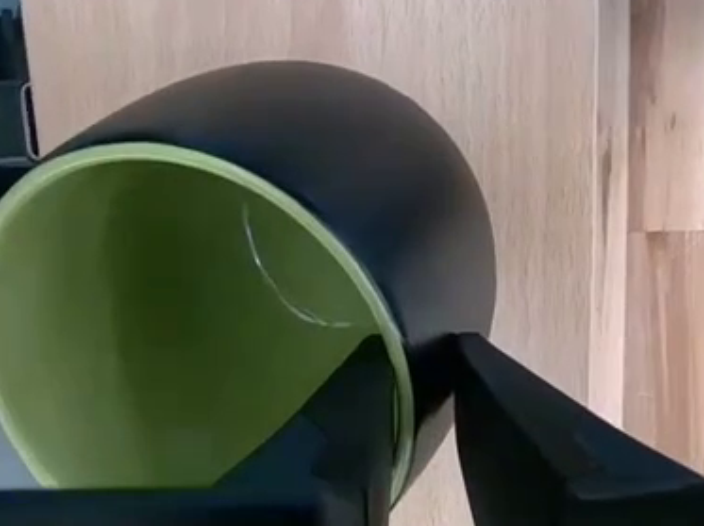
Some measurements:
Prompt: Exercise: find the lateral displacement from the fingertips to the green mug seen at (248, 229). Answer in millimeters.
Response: left by 43 millimeters

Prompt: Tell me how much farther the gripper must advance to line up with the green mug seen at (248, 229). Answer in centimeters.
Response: 5.6 centimeters

